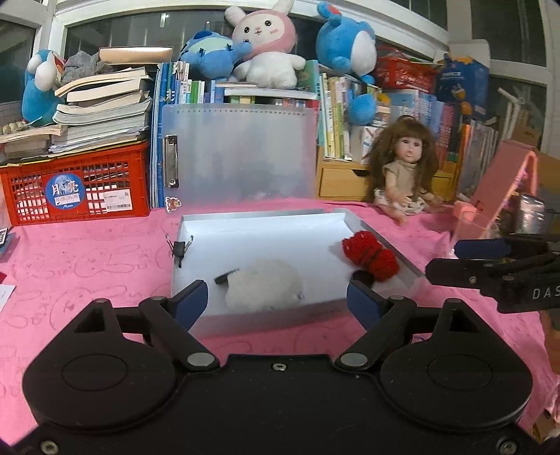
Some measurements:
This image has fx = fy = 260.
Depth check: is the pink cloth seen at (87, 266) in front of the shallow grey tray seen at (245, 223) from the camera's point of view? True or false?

True.

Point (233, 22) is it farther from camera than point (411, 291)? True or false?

True.

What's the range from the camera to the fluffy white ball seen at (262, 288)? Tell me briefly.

It's about 26.3 centimeters away.

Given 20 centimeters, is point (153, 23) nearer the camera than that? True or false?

False.

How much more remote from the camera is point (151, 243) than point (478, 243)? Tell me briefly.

18.6 centimeters more distance.

